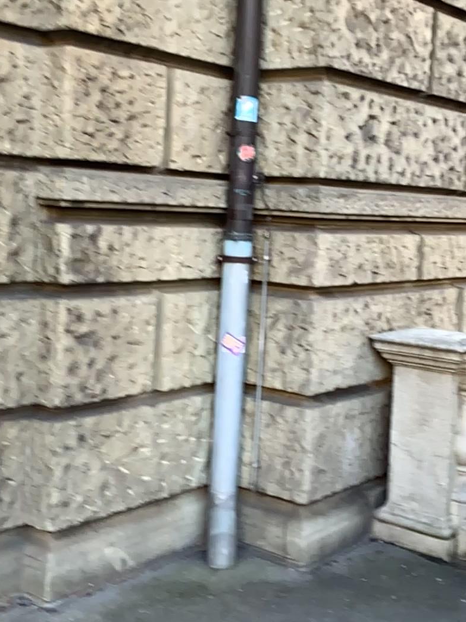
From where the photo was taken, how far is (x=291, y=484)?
14.8ft

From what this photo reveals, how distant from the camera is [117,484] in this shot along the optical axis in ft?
14.0

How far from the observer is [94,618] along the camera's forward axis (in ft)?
12.6

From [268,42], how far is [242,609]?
248 centimetres

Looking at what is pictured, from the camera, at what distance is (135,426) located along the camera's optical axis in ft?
14.1

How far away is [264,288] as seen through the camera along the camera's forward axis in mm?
4469

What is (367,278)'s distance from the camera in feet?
15.6

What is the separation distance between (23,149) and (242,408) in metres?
1.66

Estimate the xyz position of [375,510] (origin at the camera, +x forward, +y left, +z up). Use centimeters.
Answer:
(490, -74, -104)

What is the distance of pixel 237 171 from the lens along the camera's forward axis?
4.48m

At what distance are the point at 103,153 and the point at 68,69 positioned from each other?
0.38m

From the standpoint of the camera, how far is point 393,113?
4721mm

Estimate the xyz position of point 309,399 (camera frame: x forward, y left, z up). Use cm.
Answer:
(446, -36, -42)

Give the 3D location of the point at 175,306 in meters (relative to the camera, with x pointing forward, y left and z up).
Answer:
(4.42, 0.27, 0.02)

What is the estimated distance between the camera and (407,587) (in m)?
4.22
